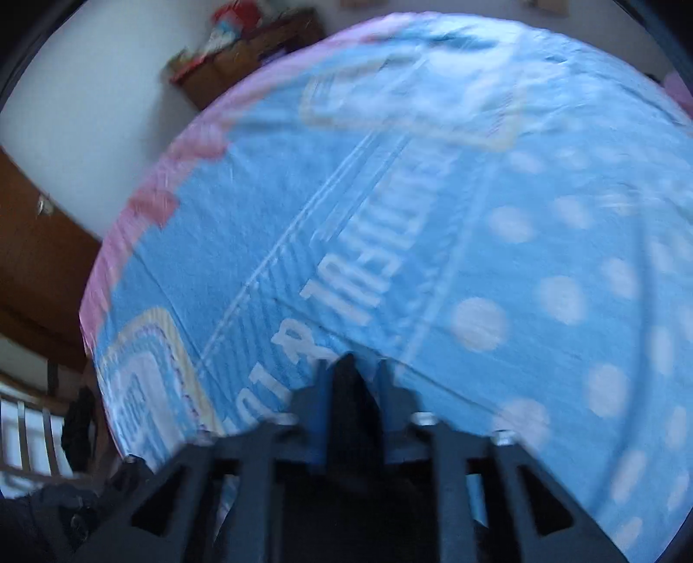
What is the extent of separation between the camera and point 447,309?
0.138 meters

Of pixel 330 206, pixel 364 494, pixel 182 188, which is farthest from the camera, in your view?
pixel 182 188

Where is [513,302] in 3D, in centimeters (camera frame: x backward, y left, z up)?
(-12.6, -9.0, -0.3)

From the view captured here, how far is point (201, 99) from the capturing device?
1.296m

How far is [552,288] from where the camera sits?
120 mm

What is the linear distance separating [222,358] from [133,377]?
15.1 cm

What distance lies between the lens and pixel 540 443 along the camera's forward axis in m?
0.091

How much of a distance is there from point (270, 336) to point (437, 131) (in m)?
0.224

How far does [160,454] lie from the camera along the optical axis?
157 millimetres

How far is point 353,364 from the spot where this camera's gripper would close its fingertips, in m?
0.010

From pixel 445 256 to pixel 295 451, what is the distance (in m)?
0.132

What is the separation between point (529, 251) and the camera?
13.4 cm

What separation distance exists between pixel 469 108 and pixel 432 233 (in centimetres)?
17.7

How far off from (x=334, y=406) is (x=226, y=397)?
0.086 meters

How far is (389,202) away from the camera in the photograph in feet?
0.594

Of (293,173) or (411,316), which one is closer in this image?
(411,316)

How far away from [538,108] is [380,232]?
251mm

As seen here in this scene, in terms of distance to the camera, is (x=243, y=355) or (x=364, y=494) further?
(x=243, y=355)

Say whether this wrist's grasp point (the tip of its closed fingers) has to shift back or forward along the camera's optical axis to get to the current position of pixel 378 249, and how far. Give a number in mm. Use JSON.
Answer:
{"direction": "forward", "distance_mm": 38}

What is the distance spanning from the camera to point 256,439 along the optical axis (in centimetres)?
6.6

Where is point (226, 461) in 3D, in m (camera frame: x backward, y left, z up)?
(-0.062, 0.037, -0.050)

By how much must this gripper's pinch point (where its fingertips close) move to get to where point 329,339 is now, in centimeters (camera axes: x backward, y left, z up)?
(-2.2, 1.2, 1.2)

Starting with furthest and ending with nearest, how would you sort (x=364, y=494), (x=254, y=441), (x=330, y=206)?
(x=330, y=206)
(x=364, y=494)
(x=254, y=441)

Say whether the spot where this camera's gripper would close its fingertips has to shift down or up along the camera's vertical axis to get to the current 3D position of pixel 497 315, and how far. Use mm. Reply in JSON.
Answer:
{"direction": "up", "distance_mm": 27}

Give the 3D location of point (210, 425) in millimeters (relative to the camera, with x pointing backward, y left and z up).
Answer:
(-153, 98, -91)

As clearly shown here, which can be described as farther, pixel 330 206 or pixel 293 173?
pixel 293 173

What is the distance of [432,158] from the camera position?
0.188 m
